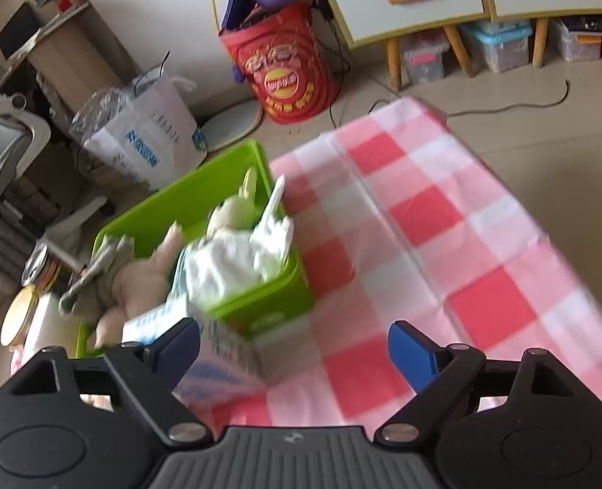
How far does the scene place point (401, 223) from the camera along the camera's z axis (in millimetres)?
334

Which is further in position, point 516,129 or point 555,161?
point 516,129

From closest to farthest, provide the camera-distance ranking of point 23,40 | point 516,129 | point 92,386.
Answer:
point 92,386
point 516,129
point 23,40

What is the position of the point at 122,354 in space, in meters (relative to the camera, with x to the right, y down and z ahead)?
(-0.046, 0.029, 0.083)

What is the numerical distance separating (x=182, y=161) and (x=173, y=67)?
0.42 metres

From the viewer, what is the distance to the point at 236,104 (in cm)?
132.9

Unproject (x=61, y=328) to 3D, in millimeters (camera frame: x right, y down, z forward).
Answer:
(-274, 97, 342)

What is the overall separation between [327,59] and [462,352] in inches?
47.08

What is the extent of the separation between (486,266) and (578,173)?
0.58 meters

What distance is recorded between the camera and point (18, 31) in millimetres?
1071

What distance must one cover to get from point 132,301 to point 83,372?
299mm

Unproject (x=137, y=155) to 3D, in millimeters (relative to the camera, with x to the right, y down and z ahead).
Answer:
(-529, -288, 1065)

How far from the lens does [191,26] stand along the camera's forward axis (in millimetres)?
1073

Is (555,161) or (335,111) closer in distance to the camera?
(555,161)

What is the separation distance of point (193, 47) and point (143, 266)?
109.6 cm

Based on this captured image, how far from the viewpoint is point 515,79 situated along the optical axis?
0.82m

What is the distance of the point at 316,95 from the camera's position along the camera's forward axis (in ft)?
3.41

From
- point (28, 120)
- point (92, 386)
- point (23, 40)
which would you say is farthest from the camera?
point (23, 40)

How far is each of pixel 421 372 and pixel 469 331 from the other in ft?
0.57

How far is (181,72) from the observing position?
123.2cm

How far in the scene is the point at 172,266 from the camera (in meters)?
0.40

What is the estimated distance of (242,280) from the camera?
28.7 centimetres

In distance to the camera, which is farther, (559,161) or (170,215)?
(559,161)
